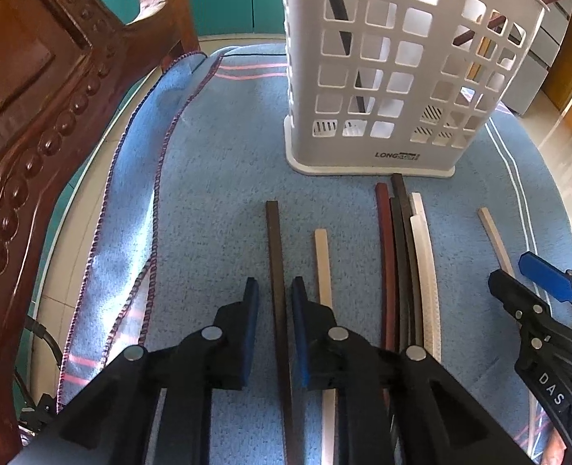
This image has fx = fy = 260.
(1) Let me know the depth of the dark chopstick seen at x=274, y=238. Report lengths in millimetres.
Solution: ~141 mm
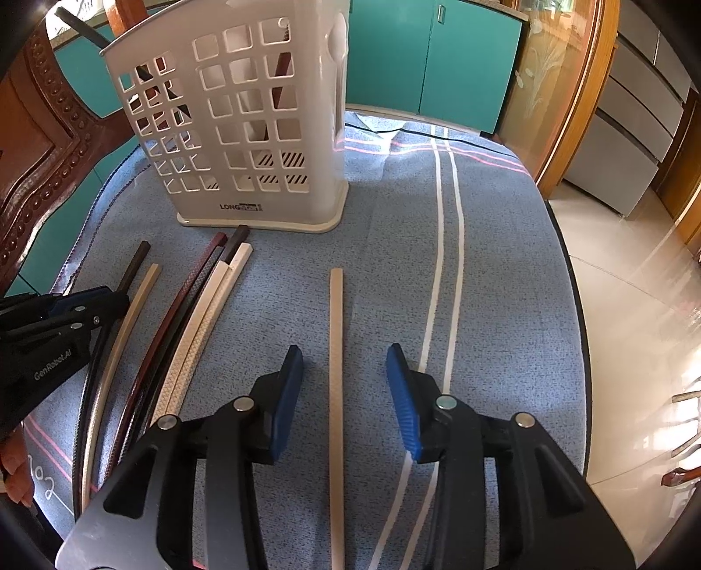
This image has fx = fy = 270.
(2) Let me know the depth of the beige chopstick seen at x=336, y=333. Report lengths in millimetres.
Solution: ~135 mm
